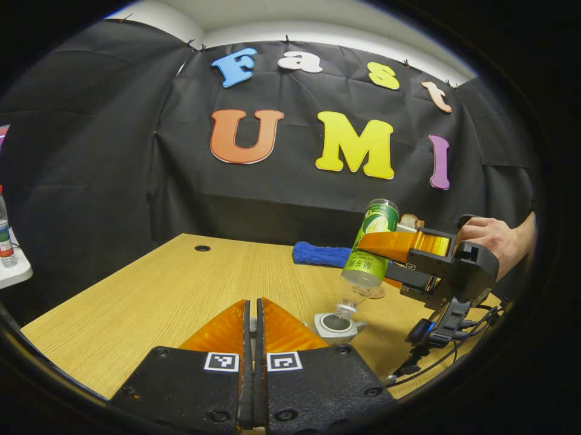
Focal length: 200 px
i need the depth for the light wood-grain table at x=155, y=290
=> roughly 27.6cm
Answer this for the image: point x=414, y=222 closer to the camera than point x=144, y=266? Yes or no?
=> no
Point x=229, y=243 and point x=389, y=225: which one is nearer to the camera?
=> point x=389, y=225
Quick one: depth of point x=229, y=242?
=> roughly 68.9cm
